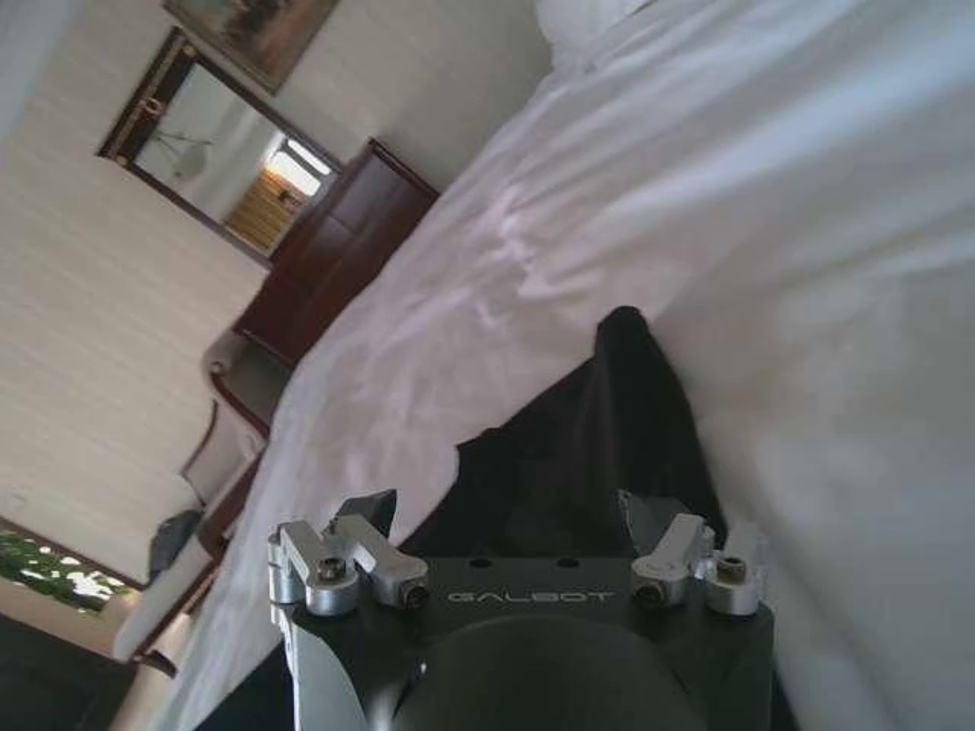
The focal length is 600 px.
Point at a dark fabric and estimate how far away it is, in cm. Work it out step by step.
Position in the image: (174, 532)
Edges: (149, 568), (189, 511)
Apparent size = sqrt((189 - 149)**2 + (568 - 511)**2) = 70 px
Physical size ~ 37.3 cm
Depth = focal length * physical size / apparent size = 600 * 37.3 / 70 = 319.7 cm
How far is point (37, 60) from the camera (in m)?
2.806
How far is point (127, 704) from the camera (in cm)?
384.9
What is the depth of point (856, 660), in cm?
15.9
